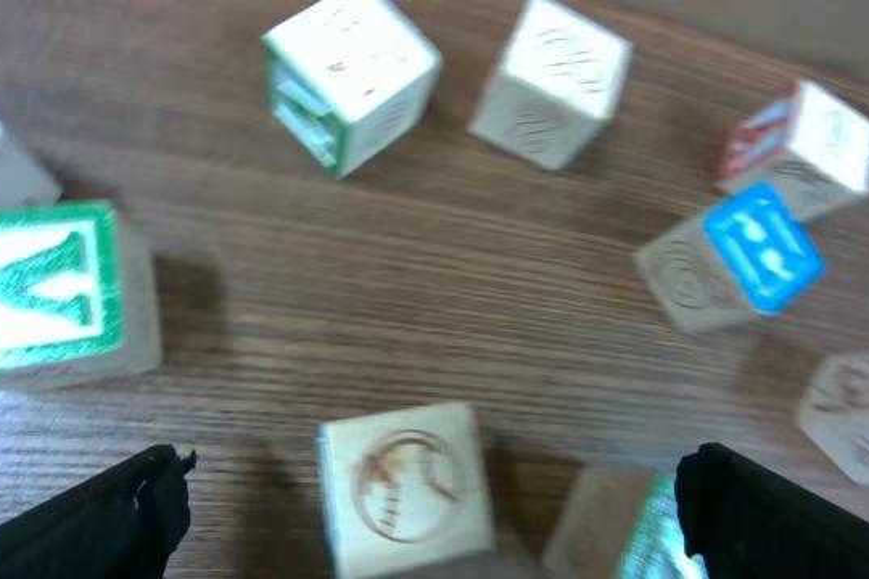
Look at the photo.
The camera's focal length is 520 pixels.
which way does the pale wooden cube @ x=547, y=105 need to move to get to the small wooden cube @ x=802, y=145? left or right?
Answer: right
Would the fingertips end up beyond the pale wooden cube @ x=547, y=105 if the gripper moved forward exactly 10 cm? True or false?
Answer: true
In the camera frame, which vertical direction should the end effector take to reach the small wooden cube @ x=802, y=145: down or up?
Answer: up
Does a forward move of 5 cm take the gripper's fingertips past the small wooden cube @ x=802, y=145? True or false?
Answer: false
